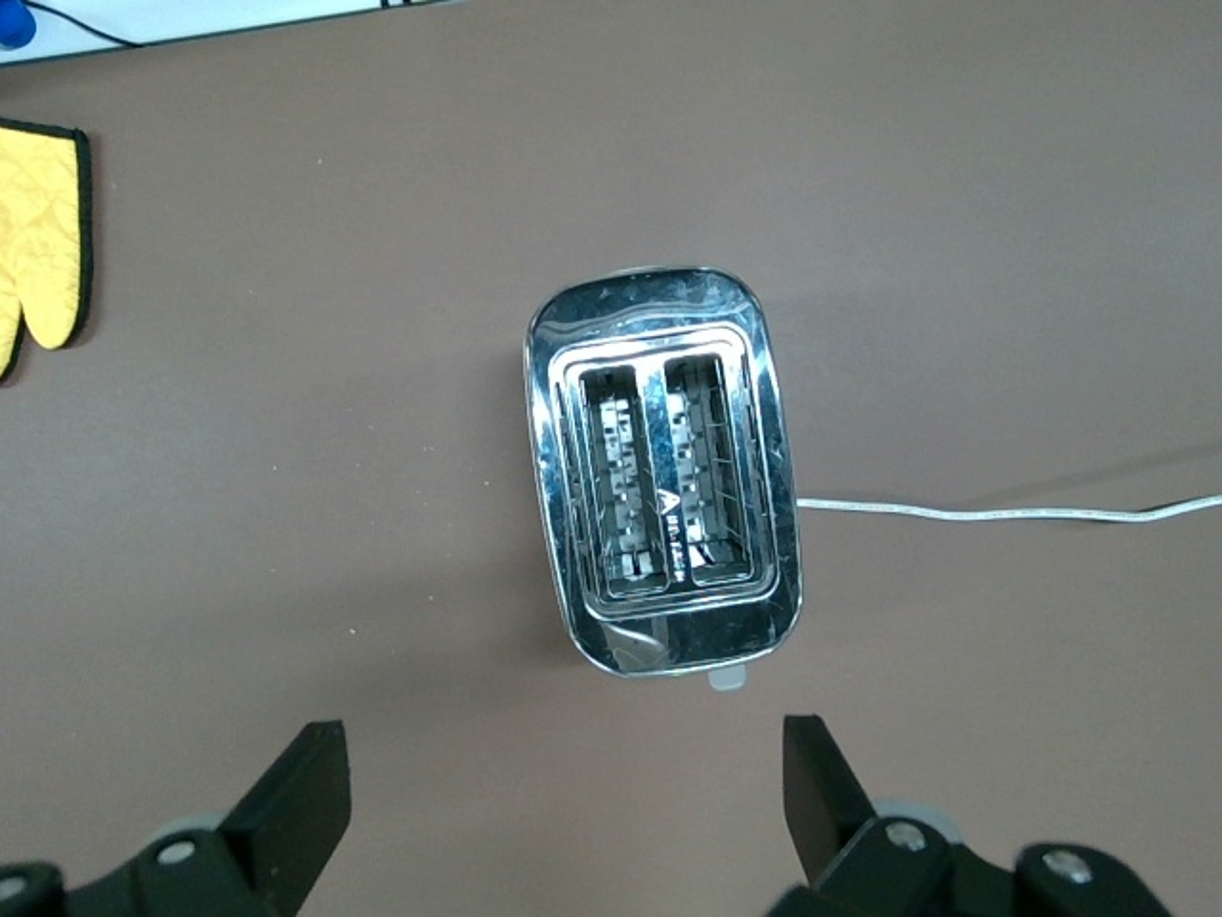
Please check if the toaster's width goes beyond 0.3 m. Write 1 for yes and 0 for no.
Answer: 0
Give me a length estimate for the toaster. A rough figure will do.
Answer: About 0.25 m
